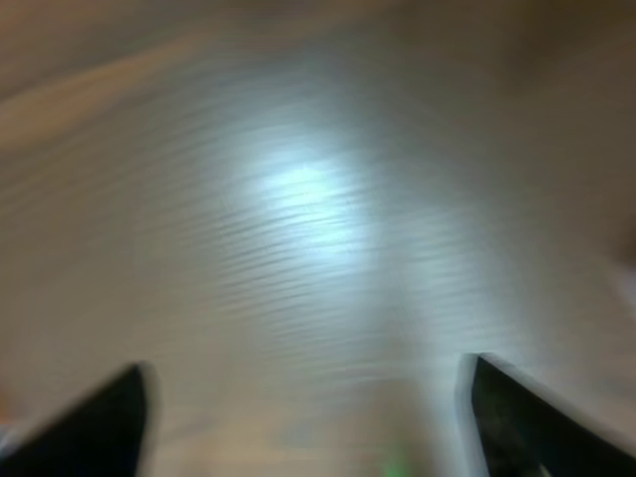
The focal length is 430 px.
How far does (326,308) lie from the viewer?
18.9 centimetres

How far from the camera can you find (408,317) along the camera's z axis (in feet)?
0.617

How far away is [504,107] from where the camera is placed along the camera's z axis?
0.127 meters

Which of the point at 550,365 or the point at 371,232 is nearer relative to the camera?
the point at 371,232

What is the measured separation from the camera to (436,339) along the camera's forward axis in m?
0.196

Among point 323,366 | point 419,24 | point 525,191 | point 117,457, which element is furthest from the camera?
point 323,366

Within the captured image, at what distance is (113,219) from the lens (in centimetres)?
16.9

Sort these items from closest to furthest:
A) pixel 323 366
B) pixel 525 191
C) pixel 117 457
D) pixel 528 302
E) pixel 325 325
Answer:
1. pixel 117 457
2. pixel 525 191
3. pixel 528 302
4. pixel 325 325
5. pixel 323 366

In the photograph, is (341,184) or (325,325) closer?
(341,184)

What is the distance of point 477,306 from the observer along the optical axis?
0.589ft

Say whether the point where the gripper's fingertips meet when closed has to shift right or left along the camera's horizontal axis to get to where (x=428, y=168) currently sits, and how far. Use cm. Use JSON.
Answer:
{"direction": "right", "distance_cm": 4.0}

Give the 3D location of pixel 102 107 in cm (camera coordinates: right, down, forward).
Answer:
(-7.2, -4.3, 13.9)

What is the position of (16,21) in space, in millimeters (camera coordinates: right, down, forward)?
(-91, -65, 124)

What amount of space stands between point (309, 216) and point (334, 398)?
0.122m

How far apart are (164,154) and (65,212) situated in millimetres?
56

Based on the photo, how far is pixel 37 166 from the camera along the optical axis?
6.15 inches

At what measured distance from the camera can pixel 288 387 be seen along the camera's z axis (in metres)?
0.233

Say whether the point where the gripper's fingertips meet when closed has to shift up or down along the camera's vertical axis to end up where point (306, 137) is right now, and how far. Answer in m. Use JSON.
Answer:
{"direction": "up", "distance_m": 0.067}

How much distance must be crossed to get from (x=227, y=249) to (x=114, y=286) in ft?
0.209

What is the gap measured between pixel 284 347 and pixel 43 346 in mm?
139

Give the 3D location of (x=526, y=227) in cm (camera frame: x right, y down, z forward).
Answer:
(7.3, -0.4, 15.3)

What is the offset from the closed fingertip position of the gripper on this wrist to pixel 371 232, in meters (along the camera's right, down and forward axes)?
(0.024, -0.037, 0.066)

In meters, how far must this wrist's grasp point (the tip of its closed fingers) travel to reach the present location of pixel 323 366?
0.126

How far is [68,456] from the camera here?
0.064 metres

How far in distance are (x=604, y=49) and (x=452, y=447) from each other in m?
0.221

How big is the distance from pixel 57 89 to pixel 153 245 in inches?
2.65

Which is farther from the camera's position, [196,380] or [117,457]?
[196,380]
